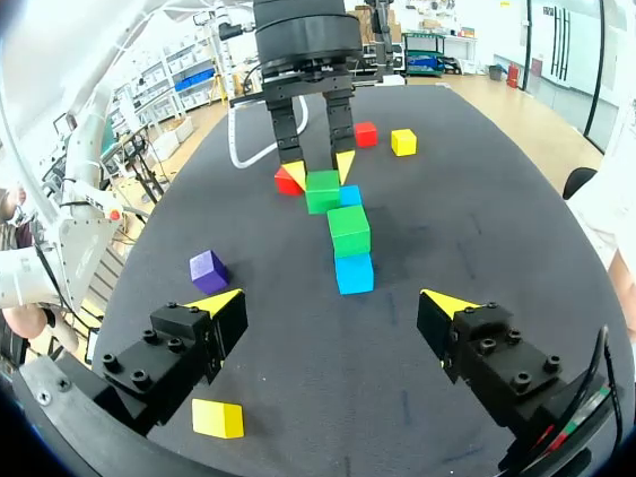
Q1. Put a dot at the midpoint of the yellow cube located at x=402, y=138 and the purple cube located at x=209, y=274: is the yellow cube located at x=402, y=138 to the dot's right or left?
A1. right

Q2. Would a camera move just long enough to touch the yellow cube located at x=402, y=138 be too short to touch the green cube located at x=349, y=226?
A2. no

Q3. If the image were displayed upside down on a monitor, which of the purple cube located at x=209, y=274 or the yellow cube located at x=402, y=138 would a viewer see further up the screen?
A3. the purple cube

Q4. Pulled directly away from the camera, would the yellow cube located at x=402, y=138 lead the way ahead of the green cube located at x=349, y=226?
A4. yes

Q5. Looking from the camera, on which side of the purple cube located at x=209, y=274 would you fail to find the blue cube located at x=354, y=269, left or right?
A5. left

